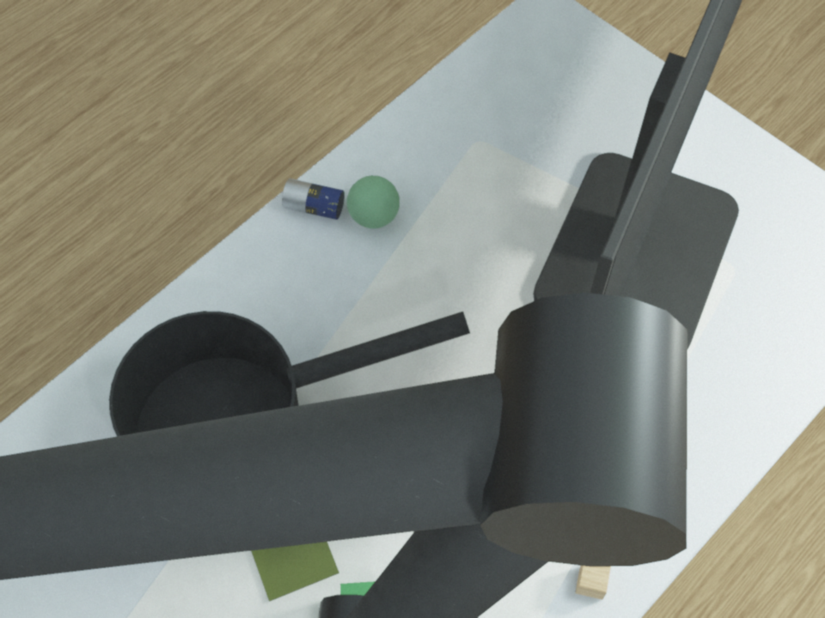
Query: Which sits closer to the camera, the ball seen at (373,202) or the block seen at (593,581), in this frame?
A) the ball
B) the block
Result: B
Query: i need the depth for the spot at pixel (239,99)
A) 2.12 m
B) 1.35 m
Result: A
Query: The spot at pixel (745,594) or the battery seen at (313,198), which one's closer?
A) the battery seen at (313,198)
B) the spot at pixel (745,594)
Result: A
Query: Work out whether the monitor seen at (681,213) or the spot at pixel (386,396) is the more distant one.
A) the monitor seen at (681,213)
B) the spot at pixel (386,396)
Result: A
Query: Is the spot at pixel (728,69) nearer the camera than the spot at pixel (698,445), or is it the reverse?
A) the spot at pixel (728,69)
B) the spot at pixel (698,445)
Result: B
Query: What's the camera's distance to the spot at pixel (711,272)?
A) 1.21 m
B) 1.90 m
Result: A
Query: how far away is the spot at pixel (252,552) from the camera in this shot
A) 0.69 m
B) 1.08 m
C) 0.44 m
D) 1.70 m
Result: B
